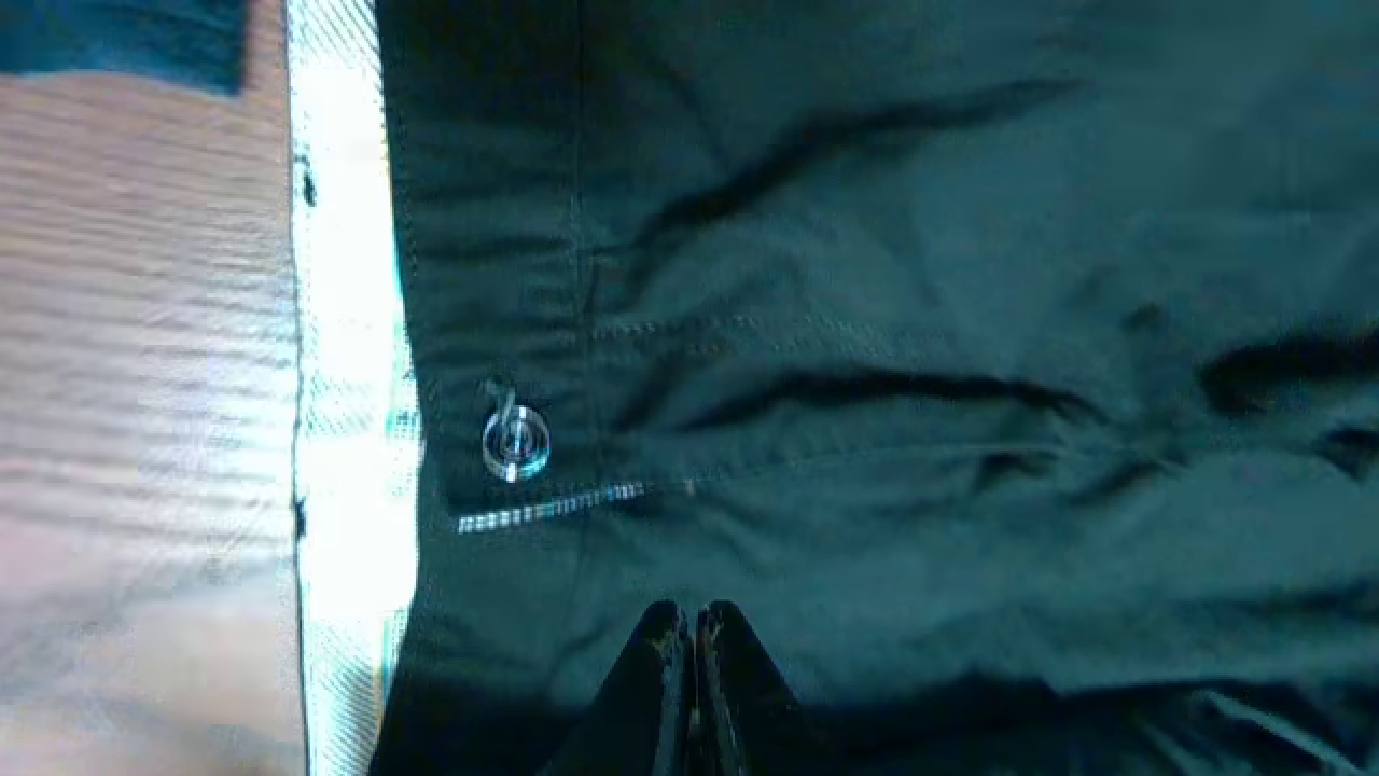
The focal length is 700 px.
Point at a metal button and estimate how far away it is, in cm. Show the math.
Pixel: (513, 430)
Edge pixels: (517, 406), (517, 481)
Size in pixels = 481 - 406 = 75 px
Physical size ~ 2.0 cm
Depth = focal length * physical size / size in pixels = 700 * 2.0 / 75 = 18.7 cm
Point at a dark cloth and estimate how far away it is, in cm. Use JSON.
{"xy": [160, 39], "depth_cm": 12.6}
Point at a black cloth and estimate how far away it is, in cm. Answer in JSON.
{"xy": [901, 266], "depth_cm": 19.3}
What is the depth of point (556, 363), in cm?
17.6
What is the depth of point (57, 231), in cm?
14.0
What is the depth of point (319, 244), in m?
0.153
